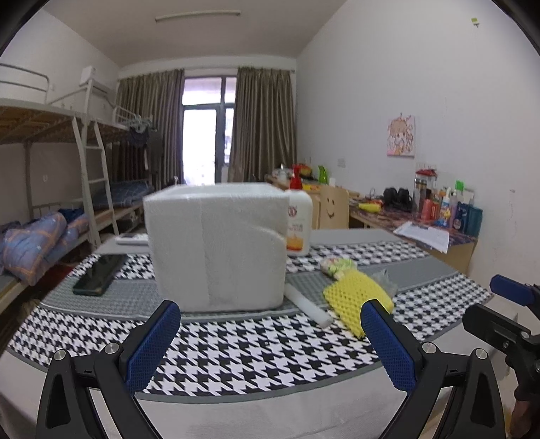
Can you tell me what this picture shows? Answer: A table with a black-and-white patterned covering holds a big white box, a dark flat object and some crumpled yellow material, in a room with a bunk bed and tall curtains.
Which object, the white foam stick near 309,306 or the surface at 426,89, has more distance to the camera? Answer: The surface at 426,89
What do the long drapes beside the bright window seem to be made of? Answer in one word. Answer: Fabric
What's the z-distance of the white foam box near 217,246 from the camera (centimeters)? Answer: 25.6 cm
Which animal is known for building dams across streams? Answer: Beavers are known for building dams across streams.
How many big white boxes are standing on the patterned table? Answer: There is one big white box on the table.
